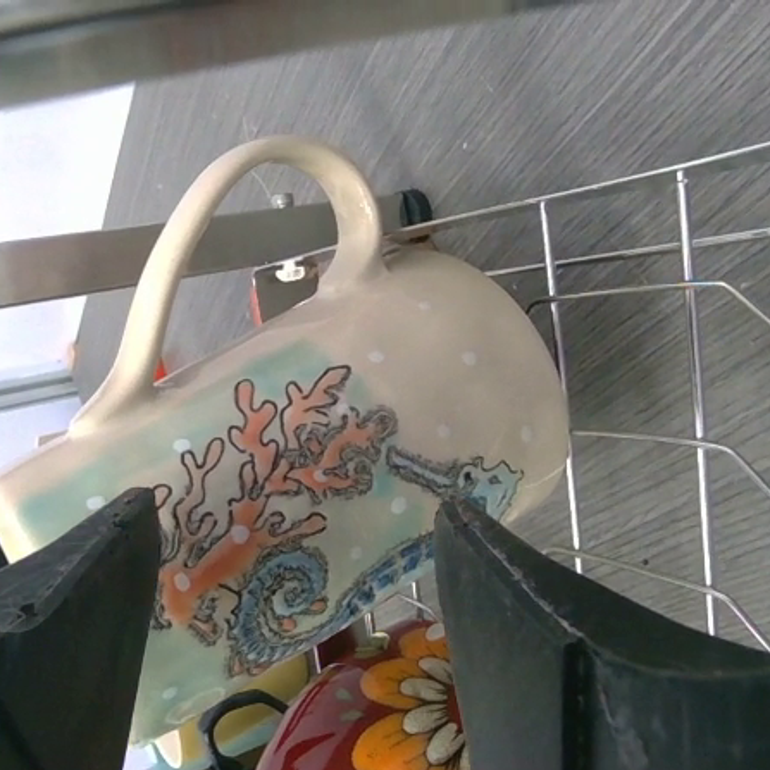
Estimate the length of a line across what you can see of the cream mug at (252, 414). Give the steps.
Real size ≈ 10.3 cm
Endpoints: (148, 259), (378, 602)
Size in the image = √((378 - 148)² + (602 - 259)²) = 413 px
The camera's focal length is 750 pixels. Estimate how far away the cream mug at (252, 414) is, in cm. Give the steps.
Distance from the camera = focal length · real size / size in the image = 750 · 10.3 / 413 = 18.7 cm
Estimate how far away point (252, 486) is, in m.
0.167
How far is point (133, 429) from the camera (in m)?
0.168
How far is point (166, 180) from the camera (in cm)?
53.5
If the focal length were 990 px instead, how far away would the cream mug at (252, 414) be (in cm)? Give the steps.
Distance from the camera = focal length · real size / size in the image = 990 · 10.3 / 413 = 24.7 cm
